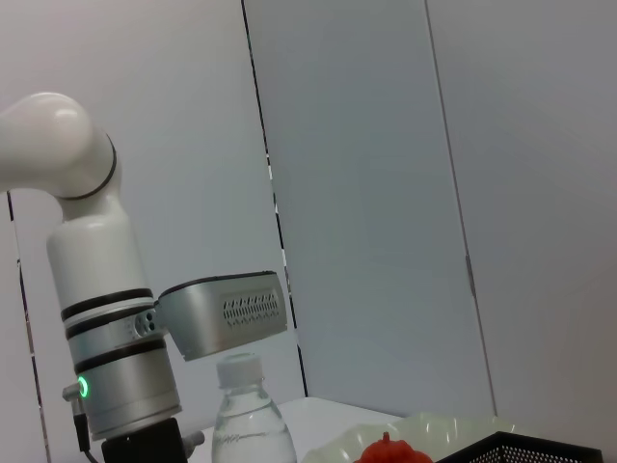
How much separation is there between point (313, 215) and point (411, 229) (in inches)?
8.67

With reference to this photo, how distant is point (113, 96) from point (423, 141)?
0.487 metres

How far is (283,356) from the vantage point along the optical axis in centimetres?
99.3

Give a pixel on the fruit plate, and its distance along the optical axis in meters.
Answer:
(434,424), 0.593 meters

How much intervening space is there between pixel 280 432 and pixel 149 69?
0.718 m

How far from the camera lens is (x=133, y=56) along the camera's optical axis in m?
0.917

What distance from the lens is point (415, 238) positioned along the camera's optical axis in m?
0.739

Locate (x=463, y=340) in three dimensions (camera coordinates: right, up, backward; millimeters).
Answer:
(175, -127, -694)

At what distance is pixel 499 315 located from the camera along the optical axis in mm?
645

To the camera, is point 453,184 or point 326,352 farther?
point 326,352

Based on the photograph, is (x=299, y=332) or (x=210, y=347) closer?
(x=210, y=347)

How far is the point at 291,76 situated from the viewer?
3.035 feet

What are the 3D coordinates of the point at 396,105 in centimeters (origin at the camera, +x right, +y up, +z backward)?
(10.3, 16.1, -73.9)

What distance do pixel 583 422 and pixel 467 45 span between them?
15.94 inches

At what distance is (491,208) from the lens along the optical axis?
637 millimetres

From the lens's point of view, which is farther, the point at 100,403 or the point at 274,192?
the point at 274,192

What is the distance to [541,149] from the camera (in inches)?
22.79

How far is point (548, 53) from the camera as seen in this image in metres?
0.561

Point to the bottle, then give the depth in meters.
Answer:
(243,406), 0.368 meters

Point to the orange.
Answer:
(386,449)
